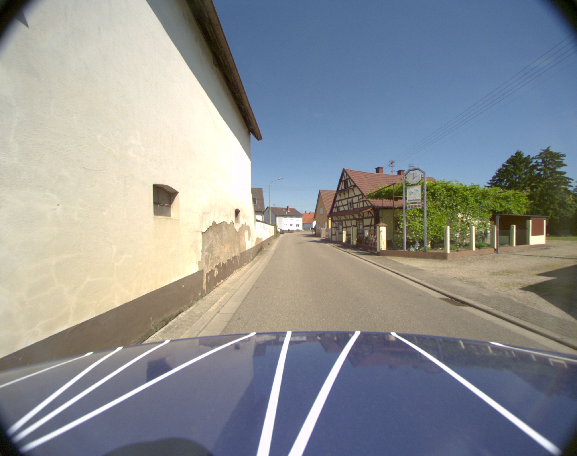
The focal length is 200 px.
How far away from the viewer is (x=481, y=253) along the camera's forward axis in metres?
9.93

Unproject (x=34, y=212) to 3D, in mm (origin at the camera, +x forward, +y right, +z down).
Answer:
(1567, -1972, -134)

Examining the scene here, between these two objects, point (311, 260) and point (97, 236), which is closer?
point (97, 236)

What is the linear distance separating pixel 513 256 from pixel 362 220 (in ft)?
31.3

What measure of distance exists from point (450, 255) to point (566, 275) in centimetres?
305

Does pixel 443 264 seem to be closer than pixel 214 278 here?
No

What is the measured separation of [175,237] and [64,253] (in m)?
1.63

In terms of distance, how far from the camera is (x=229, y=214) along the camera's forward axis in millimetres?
6168

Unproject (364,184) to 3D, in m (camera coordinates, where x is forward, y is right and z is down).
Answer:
(18.42, 6.78, -4.14)

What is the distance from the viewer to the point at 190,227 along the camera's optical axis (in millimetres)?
3857

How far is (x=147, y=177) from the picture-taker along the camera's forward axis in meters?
2.76

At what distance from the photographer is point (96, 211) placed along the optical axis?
6.73ft

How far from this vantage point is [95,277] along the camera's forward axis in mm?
2036

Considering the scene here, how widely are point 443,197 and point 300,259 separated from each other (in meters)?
9.08

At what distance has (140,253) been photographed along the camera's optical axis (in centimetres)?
262

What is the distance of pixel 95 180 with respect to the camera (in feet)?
6.74

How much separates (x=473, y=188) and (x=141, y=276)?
17.7 meters

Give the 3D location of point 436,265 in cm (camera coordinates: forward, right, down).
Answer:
(844, 613, 145)

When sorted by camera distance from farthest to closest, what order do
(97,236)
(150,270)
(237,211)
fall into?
(237,211) > (150,270) > (97,236)

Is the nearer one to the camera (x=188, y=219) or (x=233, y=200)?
(x=188, y=219)

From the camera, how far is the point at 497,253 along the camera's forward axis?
1047 cm

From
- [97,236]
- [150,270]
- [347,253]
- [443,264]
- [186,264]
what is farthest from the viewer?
[347,253]

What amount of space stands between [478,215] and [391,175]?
946cm
